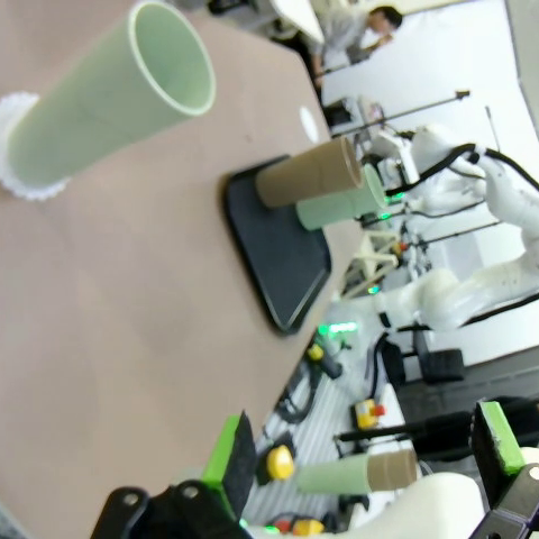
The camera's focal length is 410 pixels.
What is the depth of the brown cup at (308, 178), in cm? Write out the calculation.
Physical span ≈ 6.9 cm
Edges: (302, 153), (313, 197)
Apparent span = sqrt((313 - 302)^2 + (197 - 153)^2) = 45 px
Depth = focal length * physical span / apparent span = 410 * 6.9 / 45 = 62.9 cm
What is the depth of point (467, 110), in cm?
332.1
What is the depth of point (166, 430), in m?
0.35
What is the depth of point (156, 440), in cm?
33.3
